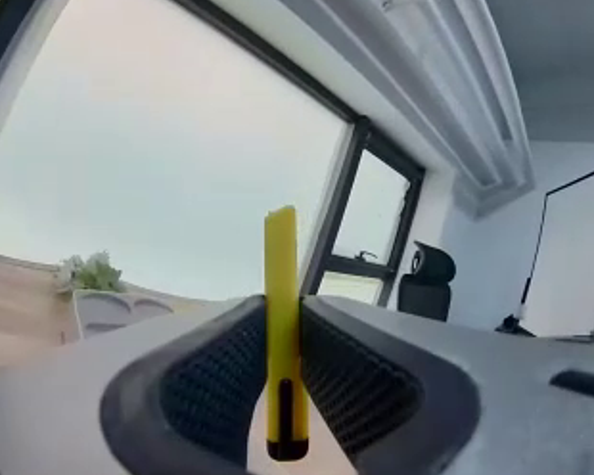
**Question:** How far into the scene is the point at x=33, y=23, counting from the camera? Reply in plain English.
**Answer:** About 525 millimetres.

**Question:** How far into the scene is the point at x=100, y=165, counting from the camera? Reply in plain English.
**Answer:** About 849 millimetres.

**Question:** How far into the scene is the point at x=37, y=133, counting from the camera? Reply in plain English.
**Answer:** About 681 millimetres.

**Question:** How far into the scene is the point at x=504, y=127, counting from the camera? Reply in plain English.
**Answer:** About 1640 millimetres.

**Question:** How far into the scene is the point at x=255, y=272, counting from the camera? Reply in plain English.
**Answer:** About 1432 millimetres.

